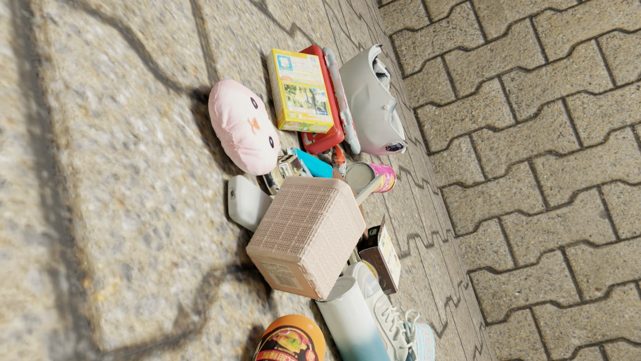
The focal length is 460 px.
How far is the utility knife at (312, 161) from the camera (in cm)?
76.9
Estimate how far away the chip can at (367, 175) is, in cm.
102.6
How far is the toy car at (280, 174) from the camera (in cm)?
63.0
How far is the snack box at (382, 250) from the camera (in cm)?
92.5
